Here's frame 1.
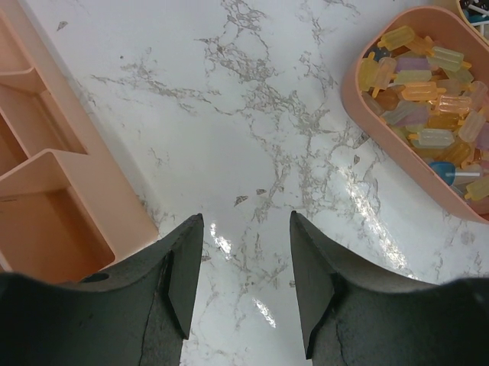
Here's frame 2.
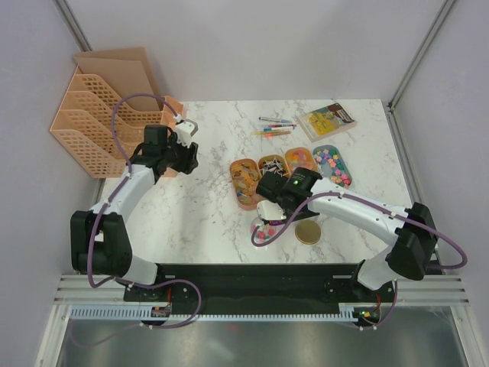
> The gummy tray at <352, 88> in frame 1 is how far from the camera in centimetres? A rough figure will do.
It's roughly 24 centimeters from the lens.
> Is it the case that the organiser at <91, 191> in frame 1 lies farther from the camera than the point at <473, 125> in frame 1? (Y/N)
N
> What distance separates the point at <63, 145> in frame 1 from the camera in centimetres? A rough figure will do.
26 centimeters, roughly.
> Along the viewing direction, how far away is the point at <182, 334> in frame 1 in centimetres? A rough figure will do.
Around 10 centimeters.
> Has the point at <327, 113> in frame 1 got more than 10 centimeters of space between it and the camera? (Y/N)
Y
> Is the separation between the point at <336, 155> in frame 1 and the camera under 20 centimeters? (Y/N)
N
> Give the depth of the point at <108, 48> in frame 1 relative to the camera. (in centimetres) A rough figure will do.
Roughly 27 centimeters.
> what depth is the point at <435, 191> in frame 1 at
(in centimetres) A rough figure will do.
Its depth is about 25 centimeters.
